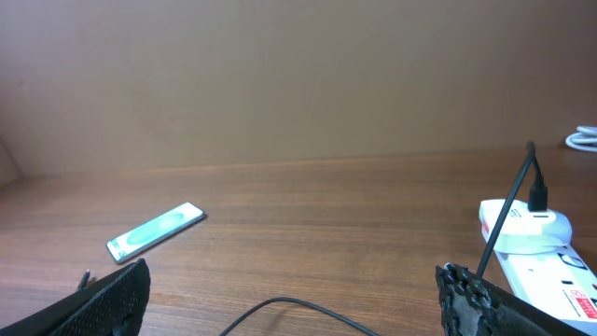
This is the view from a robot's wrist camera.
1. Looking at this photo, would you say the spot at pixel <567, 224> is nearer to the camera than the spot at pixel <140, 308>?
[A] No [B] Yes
[A]
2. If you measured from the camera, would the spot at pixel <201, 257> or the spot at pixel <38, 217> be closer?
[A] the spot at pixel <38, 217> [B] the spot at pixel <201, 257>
[B]
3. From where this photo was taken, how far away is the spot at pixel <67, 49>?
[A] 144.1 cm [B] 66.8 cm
[B]
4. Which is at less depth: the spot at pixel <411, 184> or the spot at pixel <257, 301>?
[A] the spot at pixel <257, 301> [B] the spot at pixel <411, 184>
[A]
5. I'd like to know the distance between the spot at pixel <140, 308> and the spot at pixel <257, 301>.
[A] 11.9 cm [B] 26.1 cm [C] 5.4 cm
[B]
